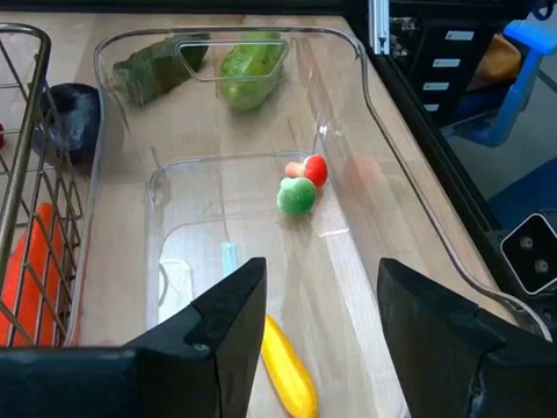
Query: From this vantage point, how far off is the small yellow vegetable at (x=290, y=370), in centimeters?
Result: 20.5 centimeters
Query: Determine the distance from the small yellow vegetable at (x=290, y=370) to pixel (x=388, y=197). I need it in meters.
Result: 0.171 meters
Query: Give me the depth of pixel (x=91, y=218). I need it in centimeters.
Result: 28.4 centimeters
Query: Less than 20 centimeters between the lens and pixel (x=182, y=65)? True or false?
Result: false
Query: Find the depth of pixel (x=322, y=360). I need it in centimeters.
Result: 22.3 centimeters
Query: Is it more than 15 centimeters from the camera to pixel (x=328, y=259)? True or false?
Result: true
